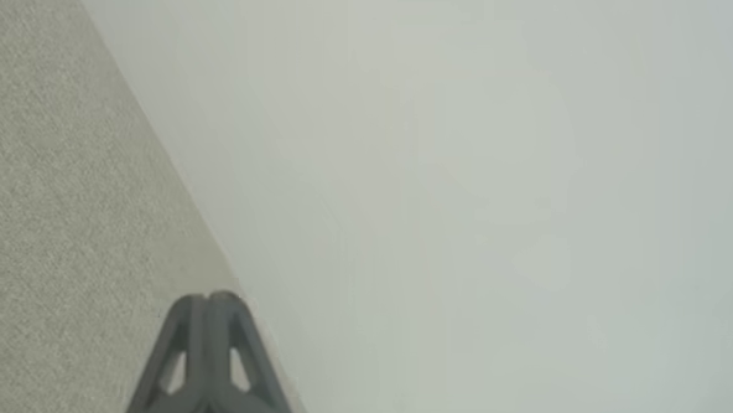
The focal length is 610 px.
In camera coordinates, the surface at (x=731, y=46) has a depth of 63.2 cm.
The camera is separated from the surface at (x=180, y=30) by 55.4 cm.
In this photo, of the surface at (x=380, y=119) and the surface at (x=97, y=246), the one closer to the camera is the surface at (x=97, y=246).
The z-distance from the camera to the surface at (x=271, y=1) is 55.2 cm.
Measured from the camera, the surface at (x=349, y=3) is 56.2 cm away.
